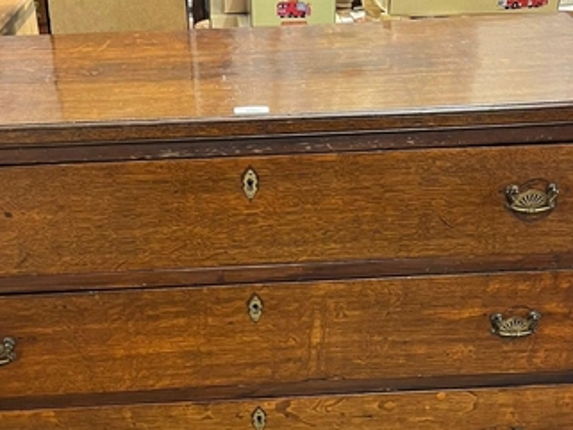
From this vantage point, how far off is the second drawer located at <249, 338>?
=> The depth is 177.7 cm.
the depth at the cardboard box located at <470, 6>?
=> Approximately 217.5 cm.
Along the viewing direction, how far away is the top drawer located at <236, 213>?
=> Close to 169.1 cm.
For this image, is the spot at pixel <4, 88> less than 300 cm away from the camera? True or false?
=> true
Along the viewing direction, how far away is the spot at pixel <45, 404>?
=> Approximately 181.1 cm.
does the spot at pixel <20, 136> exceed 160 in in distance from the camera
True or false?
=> false
